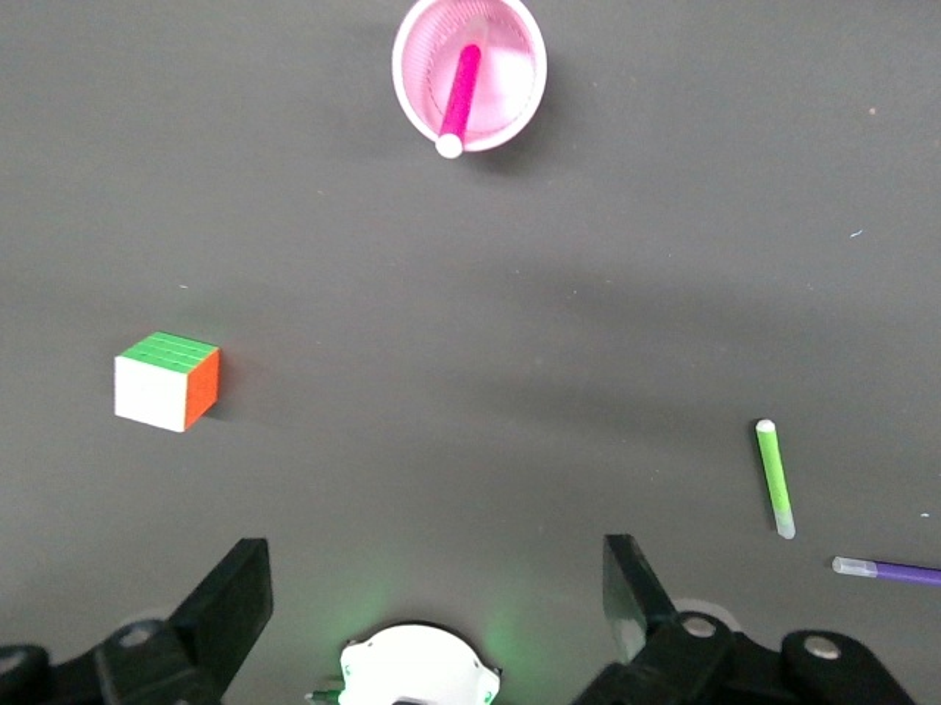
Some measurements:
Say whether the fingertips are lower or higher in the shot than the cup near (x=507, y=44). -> Lower
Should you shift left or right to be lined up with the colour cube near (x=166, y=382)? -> left
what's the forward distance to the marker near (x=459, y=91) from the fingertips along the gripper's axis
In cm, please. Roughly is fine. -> 19
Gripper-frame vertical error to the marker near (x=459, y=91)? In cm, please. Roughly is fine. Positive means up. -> 20
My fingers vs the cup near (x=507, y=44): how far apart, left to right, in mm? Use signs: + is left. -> -33
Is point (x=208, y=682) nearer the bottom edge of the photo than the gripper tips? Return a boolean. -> True
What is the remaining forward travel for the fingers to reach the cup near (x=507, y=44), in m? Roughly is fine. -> 0.26
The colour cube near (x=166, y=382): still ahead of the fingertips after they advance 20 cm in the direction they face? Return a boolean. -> True
